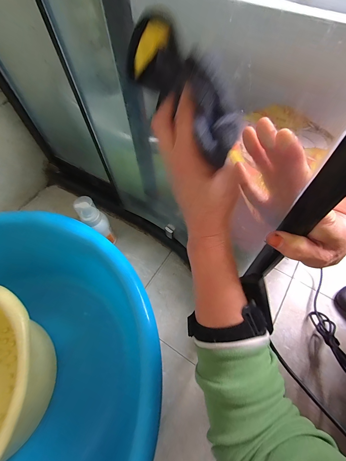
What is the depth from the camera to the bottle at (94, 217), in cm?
56.1
